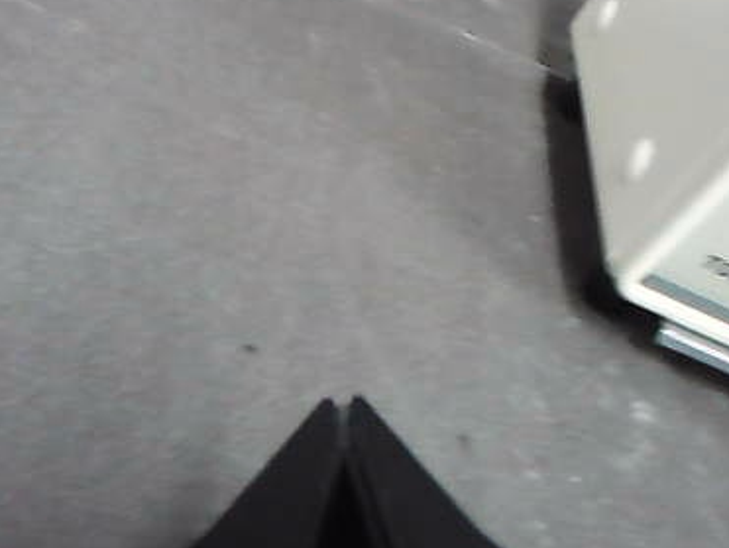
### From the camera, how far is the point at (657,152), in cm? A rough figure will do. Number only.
34

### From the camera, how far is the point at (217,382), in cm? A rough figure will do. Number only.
26

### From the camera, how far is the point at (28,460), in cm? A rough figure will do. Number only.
22

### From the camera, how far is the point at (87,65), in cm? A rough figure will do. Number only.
33

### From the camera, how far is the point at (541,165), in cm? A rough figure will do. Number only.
43

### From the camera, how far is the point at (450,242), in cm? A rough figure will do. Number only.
35

